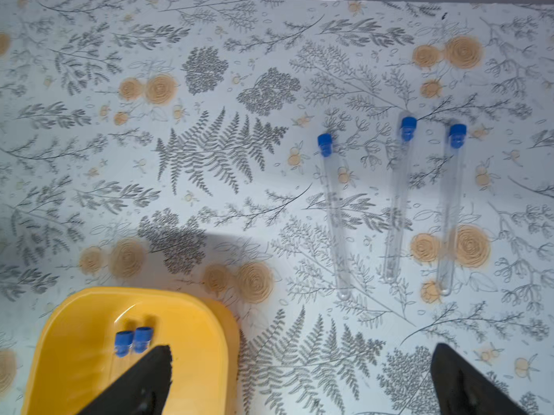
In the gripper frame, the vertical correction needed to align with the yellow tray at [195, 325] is 13.0 centimetres down.
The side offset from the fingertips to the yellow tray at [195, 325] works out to 10.4 centimetres to the left.
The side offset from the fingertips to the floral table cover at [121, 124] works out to 21.8 centimetres to the left.
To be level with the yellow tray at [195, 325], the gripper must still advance 12.6 centimetres.
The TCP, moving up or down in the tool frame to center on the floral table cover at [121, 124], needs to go 3.0 centimetres up.
